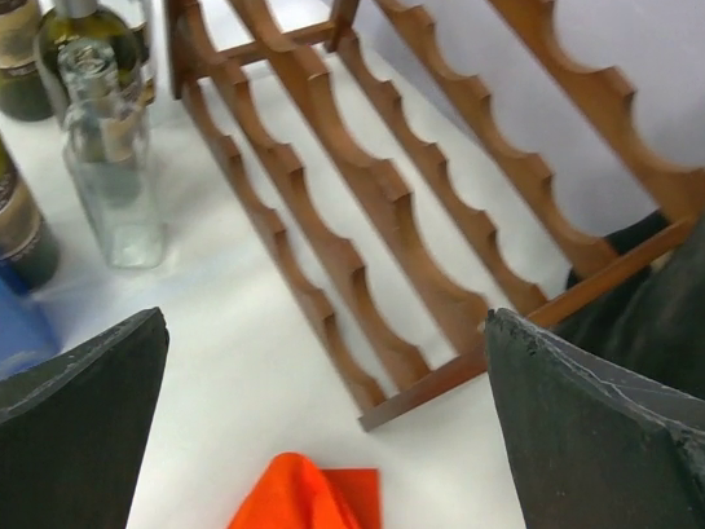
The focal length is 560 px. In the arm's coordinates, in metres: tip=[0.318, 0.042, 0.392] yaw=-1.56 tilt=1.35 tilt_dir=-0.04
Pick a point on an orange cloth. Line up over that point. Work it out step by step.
Orange cloth: pixel (307, 519)
Going straight down, the gripper lands at: (233, 464)
Offset right in the picture ≈ 0.057 m
Offset up in the picture ≈ -0.045 m
Picture right, in the arm's axes = (cos(yaw), sin(yaw)) = (cos(-1.56), sin(-1.56)) = (0.011, -1.000)
Picture up, in the arm's axes = (-sin(yaw), cos(yaw)) = (1.000, 0.011)
Move = offset right × picture right + offset up × picture up = 0.057 × (0.011, -1.000) + (-0.045) × (1.000, 0.011) = (-0.044, -0.057) m
Target = tip + move = (0.318, 0.042) + (-0.044, -0.057) = (0.274, -0.015) m
Distance to move = √((-0.044)² + (-0.057)²) = 0.072 m
Lined up to begin with (within 0.02 m)? 0.072 ≥ 0.02, so no
